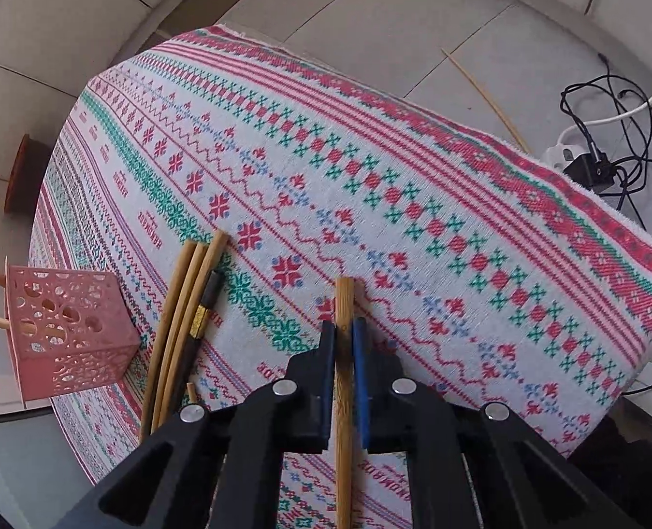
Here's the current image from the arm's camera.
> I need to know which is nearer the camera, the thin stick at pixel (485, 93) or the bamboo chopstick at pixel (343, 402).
The bamboo chopstick
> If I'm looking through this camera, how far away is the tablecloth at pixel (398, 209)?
12.2 cm
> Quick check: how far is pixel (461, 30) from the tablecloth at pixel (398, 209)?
48.1 cm
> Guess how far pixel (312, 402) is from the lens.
7.8 cm
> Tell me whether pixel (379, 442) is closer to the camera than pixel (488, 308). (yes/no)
Yes
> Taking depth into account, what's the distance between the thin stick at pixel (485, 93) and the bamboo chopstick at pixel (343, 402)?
44.4 cm
